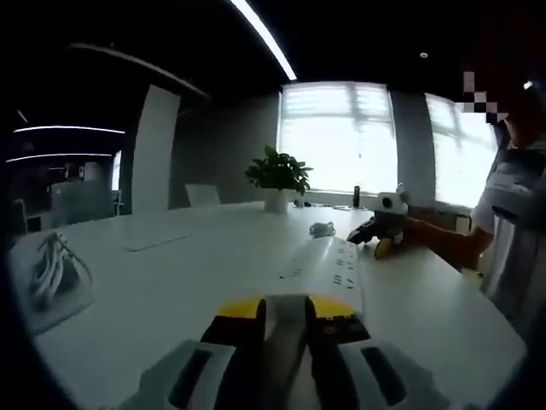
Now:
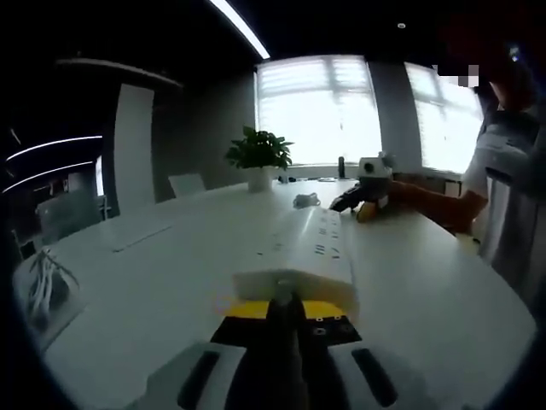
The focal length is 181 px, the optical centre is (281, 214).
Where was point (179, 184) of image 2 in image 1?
[195, 194]
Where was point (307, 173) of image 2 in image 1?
[323, 199]
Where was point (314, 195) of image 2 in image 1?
[331, 224]
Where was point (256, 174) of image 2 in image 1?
[273, 195]
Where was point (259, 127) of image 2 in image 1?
[280, 148]
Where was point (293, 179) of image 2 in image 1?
[309, 204]
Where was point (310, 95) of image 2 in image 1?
[332, 121]
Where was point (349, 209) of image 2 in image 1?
[364, 242]
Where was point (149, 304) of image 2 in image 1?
[171, 311]
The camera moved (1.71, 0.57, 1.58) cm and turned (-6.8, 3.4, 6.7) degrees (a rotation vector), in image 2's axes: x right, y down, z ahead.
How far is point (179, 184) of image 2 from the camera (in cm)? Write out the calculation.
In image 1: (195, 194)
Lens distortion: too large to triangulate
Depth by eye ~ 130.9 cm
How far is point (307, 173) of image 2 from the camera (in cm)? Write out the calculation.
In image 1: (323, 199)
Lens distortion: small
With the camera's turn undone = (323, 199) rotated by (6.8, -3.4, -6.7) degrees = (309, 173)
Disparity in x = 309 - 307 = 2 px, too small to triangulate
Depth by eye ~ 237.2 cm
